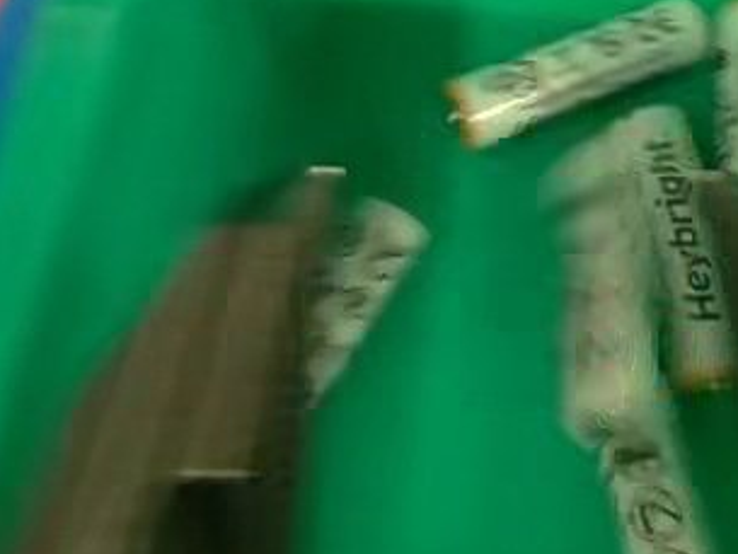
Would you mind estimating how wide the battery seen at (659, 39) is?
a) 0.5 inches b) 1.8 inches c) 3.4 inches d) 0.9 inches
a) 0.5 inches
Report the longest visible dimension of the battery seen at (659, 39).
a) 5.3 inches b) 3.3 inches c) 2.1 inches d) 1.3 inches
c) 2.1 inches
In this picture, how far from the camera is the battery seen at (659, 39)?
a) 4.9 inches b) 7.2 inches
b) 7.2 inches
